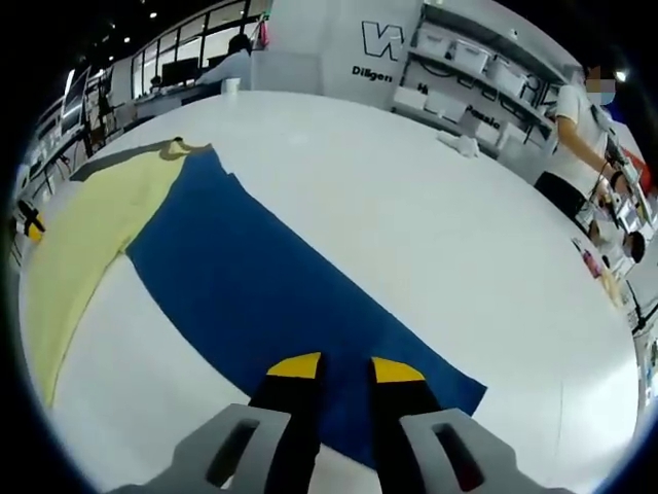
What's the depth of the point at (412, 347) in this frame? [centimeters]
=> 13.3 centimeters
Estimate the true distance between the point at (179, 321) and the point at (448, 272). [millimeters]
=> 231 millimeters
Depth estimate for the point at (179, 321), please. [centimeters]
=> 11.4 centimeters
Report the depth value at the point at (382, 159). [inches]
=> 13.4 inches
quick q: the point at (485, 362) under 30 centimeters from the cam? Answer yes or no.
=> yes
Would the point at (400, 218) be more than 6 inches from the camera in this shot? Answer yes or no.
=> yes
